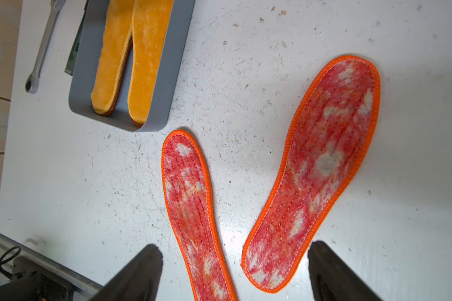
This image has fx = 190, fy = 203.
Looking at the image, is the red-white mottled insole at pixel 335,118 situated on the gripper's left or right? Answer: Right
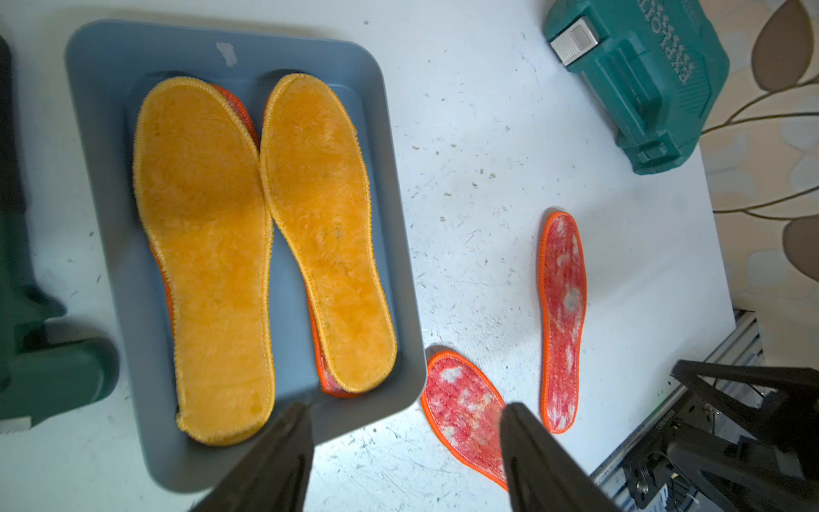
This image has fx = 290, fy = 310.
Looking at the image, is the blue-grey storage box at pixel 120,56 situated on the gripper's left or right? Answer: Left
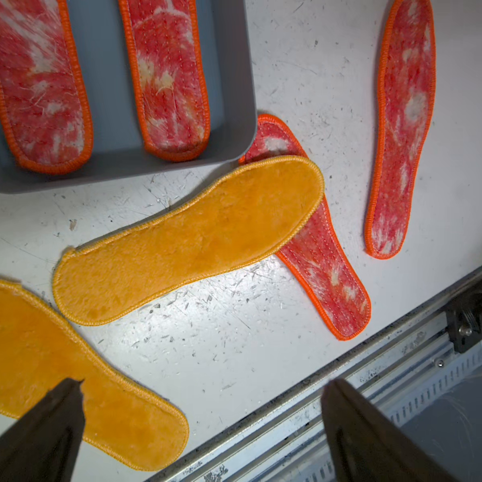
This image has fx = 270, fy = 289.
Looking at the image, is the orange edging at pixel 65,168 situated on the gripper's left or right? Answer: Left
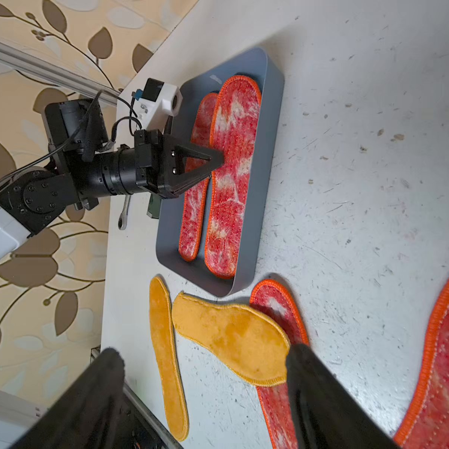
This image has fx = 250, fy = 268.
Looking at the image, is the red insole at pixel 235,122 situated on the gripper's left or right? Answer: Right
